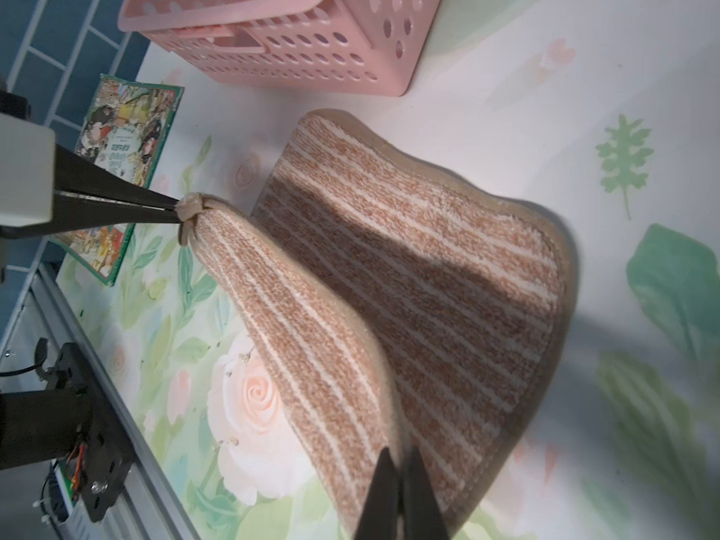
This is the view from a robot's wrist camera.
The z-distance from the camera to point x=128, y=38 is 51.3 centimetres.
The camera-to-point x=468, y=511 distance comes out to 14.6 centimetres.
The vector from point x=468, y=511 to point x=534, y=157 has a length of 16.8 centimetres.
